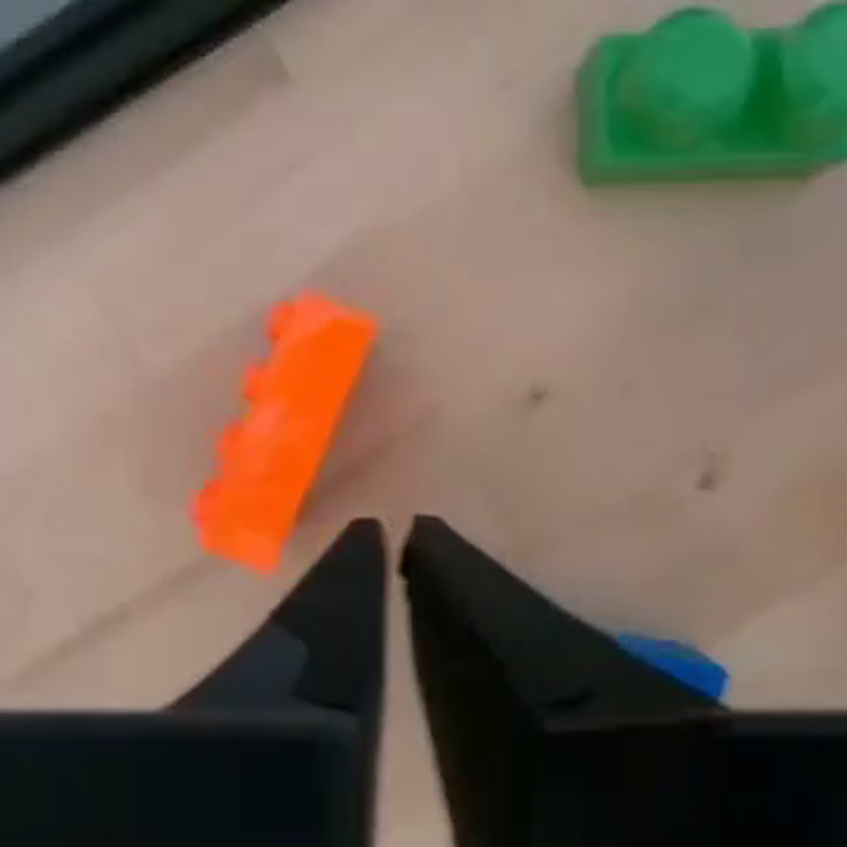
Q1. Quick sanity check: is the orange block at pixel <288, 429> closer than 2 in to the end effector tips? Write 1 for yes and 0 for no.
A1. 0

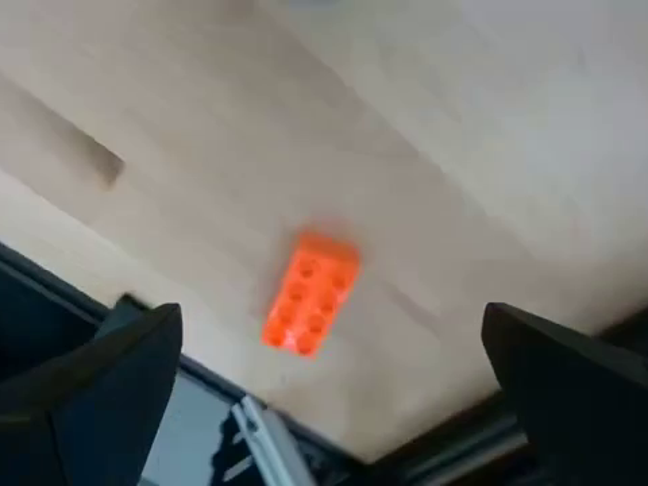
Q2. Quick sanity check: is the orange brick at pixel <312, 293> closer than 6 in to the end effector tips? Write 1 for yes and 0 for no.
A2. 1

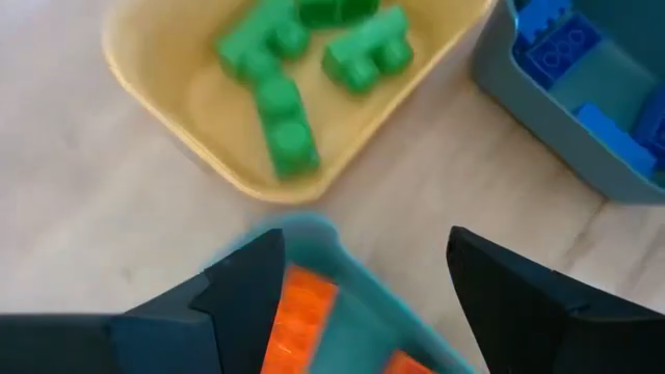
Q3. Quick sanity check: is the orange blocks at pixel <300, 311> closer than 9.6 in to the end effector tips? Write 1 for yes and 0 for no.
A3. 1

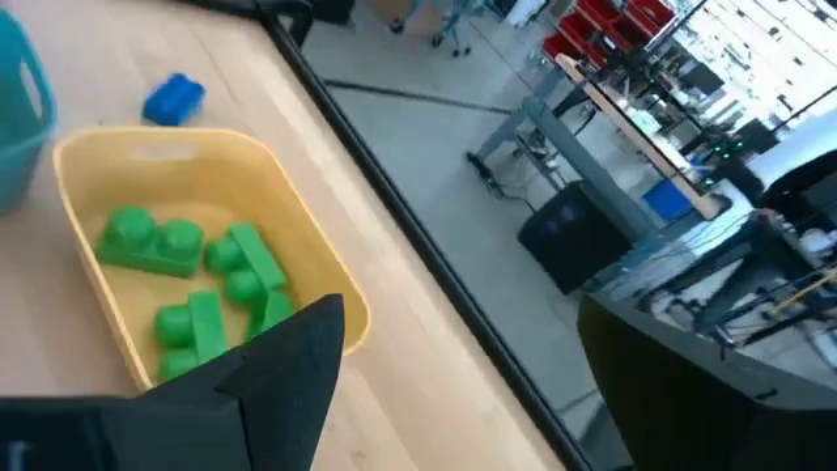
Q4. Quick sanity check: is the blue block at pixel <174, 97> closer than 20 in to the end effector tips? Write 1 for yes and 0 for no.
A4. 1

